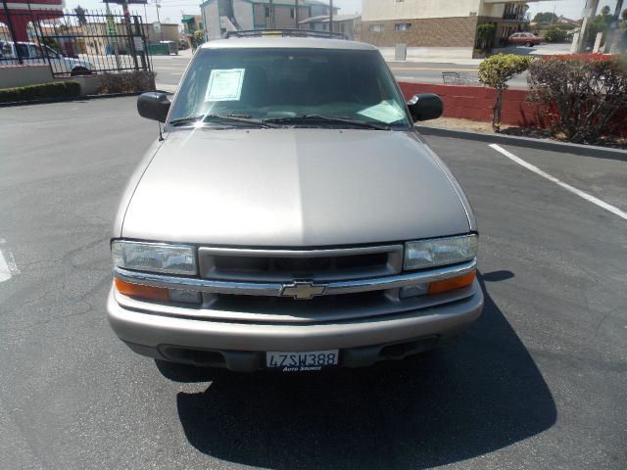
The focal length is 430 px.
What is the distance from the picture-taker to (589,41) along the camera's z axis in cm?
3341

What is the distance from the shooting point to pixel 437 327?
2.10m

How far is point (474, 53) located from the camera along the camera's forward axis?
38.0 m

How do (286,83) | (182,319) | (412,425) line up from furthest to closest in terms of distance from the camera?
(286,83) > (412,425) > (182,319)

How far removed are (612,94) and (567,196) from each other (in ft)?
10.3

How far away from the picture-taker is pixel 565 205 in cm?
547

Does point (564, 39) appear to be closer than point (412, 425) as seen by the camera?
No

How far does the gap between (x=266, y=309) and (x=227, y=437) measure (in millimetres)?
785

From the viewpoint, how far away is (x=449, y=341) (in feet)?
7.34

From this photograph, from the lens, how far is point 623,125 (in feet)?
26.0

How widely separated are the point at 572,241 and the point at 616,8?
97.1 feet

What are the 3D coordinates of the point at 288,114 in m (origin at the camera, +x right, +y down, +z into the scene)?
(-0.18, -0.87, 3.11)

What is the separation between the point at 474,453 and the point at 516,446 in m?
0.23

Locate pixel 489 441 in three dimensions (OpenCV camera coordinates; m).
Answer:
(0.92, 1.07, 2.24)

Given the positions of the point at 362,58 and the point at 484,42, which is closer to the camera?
the point at 362,58

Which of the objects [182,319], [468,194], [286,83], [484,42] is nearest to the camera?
[182,319]

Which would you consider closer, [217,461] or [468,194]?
[217,461]

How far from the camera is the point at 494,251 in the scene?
4.28 m

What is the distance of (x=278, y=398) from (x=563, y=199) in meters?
4.93

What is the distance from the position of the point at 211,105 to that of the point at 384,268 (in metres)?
1.87

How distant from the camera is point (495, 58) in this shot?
8766 millimetres

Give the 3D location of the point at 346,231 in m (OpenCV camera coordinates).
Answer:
(0.15, -0.02, 1.96)

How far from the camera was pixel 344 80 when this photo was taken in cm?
338
